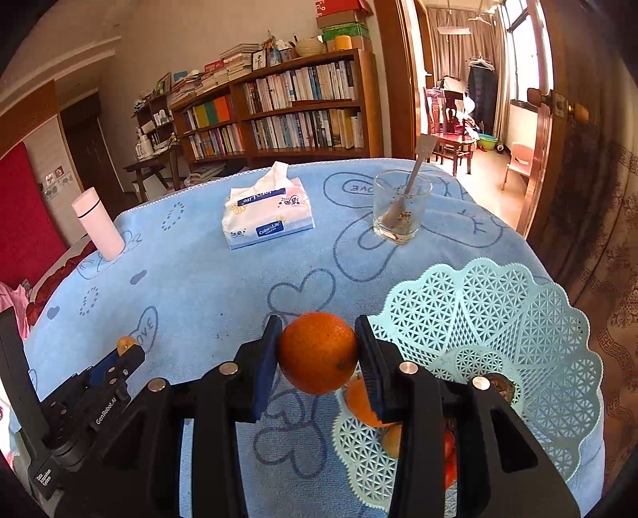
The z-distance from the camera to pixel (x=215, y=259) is 331mm.
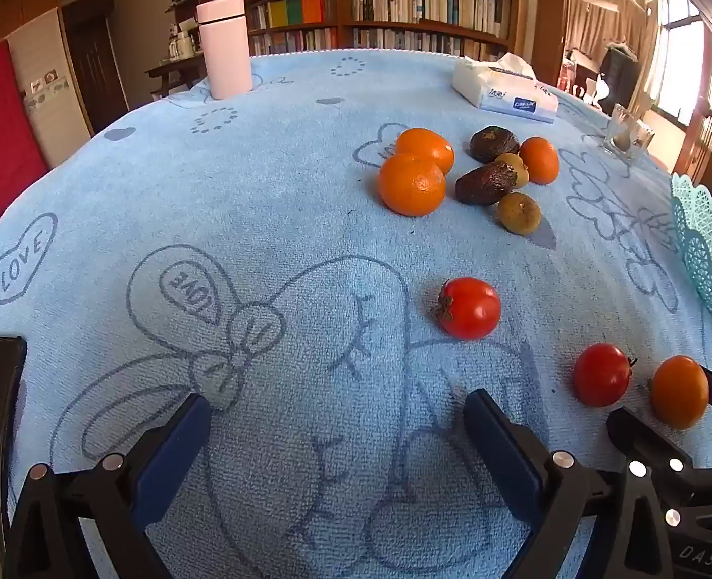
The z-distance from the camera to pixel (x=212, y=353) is 118mm.
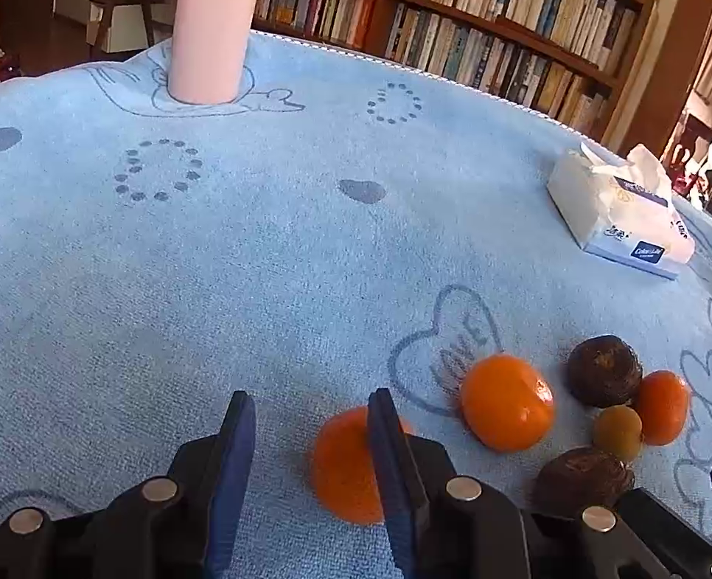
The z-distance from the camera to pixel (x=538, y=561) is 67mm.
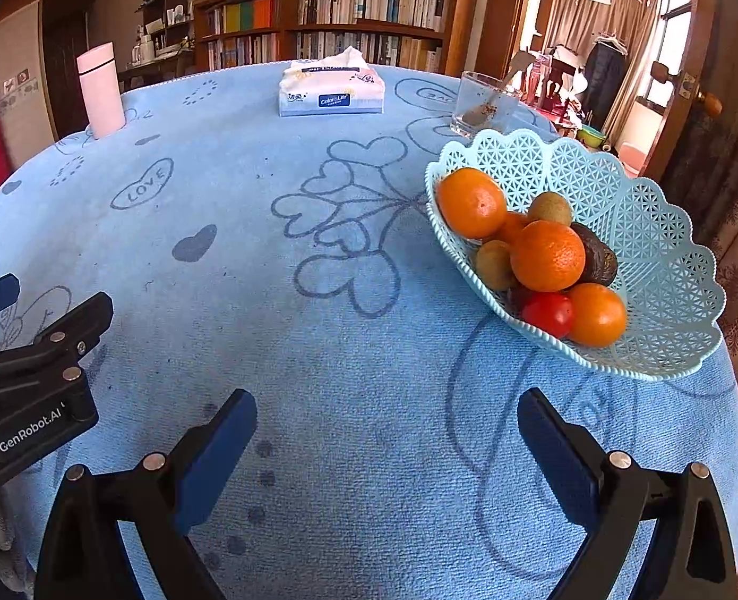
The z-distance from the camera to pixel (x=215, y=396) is 136mm.
